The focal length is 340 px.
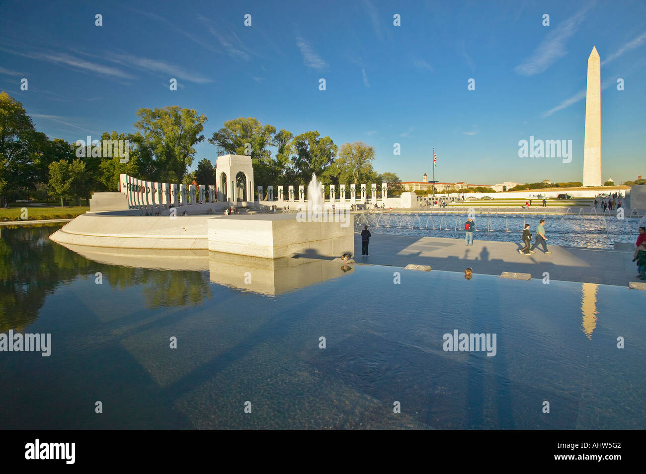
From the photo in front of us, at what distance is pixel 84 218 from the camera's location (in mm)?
25000

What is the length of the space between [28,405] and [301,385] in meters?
3.45

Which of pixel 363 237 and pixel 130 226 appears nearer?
pixel 363 237

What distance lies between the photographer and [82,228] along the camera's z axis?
23.9m

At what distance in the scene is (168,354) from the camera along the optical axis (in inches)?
216

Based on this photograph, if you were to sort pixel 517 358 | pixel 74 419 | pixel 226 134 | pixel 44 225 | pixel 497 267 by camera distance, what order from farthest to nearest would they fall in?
pixel 226 134 → pixel 44 225 → pixel 497 267 → pixel 517 358 → pixel 74 419

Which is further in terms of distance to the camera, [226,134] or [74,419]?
[226,134]

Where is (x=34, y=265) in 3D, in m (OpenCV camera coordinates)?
(-12.23, 1.22, 14.26)

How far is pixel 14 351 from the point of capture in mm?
5902

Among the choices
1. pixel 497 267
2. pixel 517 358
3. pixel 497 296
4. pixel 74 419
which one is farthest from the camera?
pixel 497 267

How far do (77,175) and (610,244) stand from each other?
6118 centimetres

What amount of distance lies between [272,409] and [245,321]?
3.06 m

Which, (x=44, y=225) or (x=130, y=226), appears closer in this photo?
(x=130, y=226)

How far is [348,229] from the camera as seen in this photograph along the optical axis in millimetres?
16531

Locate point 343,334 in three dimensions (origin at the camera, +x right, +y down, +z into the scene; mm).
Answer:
(379, 1788, 6176)

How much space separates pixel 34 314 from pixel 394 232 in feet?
74.3

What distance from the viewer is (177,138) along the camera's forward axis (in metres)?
59.0

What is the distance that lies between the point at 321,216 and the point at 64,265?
448 inches

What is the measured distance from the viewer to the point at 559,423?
3.70 m

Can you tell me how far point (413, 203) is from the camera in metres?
68.2

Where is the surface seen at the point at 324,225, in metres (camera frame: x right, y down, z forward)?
(0.08, -0.54, 15.77)

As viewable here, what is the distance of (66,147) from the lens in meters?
59.2
